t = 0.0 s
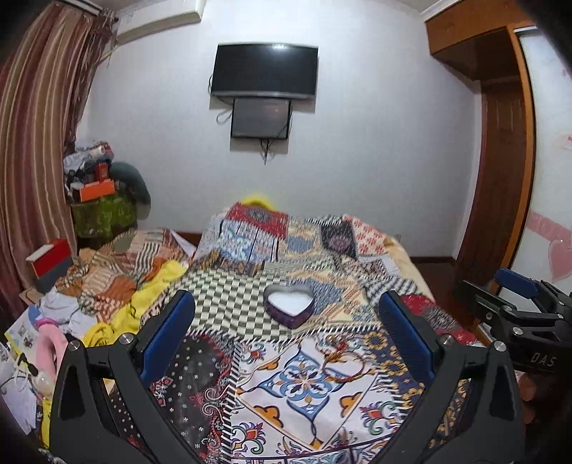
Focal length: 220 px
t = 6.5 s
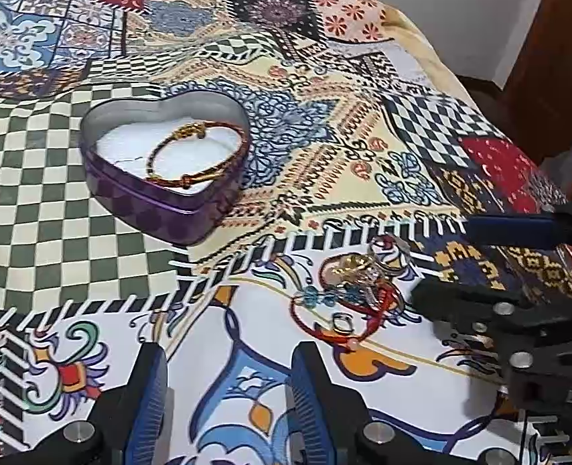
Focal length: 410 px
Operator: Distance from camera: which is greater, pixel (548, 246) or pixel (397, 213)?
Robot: Pixel (397, 213)
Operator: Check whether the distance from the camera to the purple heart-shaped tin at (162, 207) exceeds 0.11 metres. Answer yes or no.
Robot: Yes
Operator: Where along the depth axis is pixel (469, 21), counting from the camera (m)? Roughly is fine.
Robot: 1.7 metres
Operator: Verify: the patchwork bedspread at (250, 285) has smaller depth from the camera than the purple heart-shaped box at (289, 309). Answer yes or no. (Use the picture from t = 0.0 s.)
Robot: No
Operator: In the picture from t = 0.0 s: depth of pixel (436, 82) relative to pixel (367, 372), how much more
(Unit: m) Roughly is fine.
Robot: 1.1 metres
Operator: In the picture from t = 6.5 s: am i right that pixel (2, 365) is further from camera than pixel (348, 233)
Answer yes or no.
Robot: No
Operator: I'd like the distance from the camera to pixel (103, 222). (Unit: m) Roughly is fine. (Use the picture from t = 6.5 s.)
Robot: 0.2 metres
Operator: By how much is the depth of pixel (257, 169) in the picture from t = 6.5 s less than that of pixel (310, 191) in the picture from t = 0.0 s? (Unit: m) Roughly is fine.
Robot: 1.4 metres
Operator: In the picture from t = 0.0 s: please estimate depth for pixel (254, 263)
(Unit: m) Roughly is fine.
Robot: 0.6 metres
